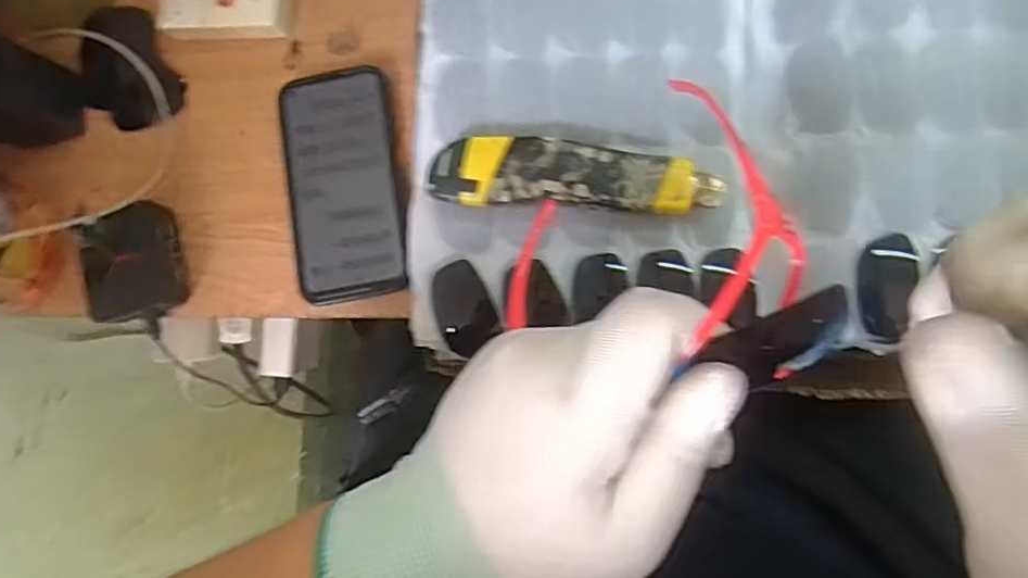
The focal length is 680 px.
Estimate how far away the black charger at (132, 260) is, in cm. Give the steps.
Opposite edges: (132, 202), (150, 318)
Real span across the view ~ 8.0 cm
Span in pixels = sqrt((150 - 132)**2 + (318 - 202)**2) = 117 px
Distance from the camera = focal length * real span / span in pixels = 680 * 8.0 / 117 = 46.5 cm
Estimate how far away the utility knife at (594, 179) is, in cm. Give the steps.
Opposite edges: (426, 173), (726, 187)
Real span across the view ~ 16.5 cm
Span in pixels = sqrt((726 - 426)**2 + (187 - 173)**2) = 300 px
Distance from the camera = focal length * real span / span in pixels = 680 * 16.5 / 300 = 37.4 cm
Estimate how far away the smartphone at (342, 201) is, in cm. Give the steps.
Opposite edges: (330, 72), (357, 300)
Real span across the view ~ 16.3 cm
Span in pixels = sqrt((357 - 330)**2 + (300 - 72)**2) = 230 px
Distance from the camera = focal length * real span / span in pixels = 680 * 16.3 / 230 = 48.2 cm
